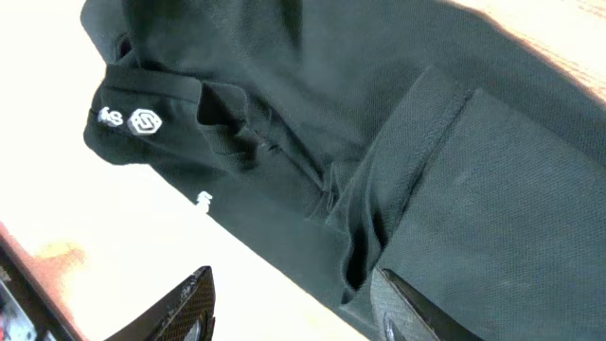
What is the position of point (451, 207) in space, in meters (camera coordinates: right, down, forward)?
(0.066, 0.017, 0.134)

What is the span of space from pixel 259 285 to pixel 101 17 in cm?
23.9

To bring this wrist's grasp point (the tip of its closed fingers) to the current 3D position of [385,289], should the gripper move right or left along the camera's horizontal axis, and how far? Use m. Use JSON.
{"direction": "right", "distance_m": 0.023}

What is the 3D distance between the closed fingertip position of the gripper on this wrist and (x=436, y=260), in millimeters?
76

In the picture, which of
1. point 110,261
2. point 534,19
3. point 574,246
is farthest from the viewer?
point 110,261

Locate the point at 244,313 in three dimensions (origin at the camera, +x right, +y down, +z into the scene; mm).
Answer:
(-42, 108, 230)

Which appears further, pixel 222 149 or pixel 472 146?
pixel 222 149

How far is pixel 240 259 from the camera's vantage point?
0.746ft

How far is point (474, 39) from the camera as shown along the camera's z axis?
0.463ft

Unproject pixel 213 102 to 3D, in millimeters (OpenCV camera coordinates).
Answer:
(-53, -41, 188)

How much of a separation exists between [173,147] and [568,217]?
0.693 ft

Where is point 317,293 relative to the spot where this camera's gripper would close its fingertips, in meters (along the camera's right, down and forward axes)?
(0.011, 0.044, 0.100)

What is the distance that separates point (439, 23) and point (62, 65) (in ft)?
1.085

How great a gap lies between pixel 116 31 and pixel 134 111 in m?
0.076

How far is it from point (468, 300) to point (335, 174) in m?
0.086

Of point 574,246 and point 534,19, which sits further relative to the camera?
point 534,19

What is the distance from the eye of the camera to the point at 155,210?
0.259 meters

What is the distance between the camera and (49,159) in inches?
12.45

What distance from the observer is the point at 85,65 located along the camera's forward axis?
0.279 metres

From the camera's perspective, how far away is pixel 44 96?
12.18 inches

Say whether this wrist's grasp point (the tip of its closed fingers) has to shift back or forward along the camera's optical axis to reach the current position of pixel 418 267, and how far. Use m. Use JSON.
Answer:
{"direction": "forward", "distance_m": 0.047}

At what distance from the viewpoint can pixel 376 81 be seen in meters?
0.156

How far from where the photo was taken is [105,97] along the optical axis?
0.202 metres

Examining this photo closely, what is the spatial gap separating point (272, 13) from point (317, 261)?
147 mm

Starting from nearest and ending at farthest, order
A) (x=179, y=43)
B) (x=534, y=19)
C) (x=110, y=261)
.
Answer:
(x=534, y=19), (x=179, y=43), (x=110, y=261)

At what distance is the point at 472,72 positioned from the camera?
14.0cm

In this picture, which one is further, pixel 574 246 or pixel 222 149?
pixel 222 149
